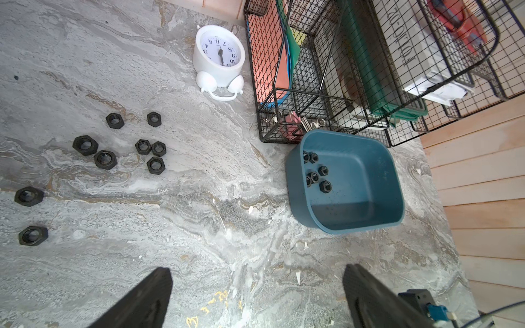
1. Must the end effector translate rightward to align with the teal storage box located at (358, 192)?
yes
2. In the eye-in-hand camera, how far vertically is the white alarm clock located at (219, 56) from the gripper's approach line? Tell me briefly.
Should be 105 mm up.
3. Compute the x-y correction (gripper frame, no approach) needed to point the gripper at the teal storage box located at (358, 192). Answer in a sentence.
It's 222 mm right and 141 mm down in the gripper's frame.
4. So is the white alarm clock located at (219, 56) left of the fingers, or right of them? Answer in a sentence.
I'm going with left.
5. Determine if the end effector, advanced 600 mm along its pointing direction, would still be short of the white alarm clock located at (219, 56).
no
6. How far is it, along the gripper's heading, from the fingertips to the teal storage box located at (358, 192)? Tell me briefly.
Looks like 274 mm.
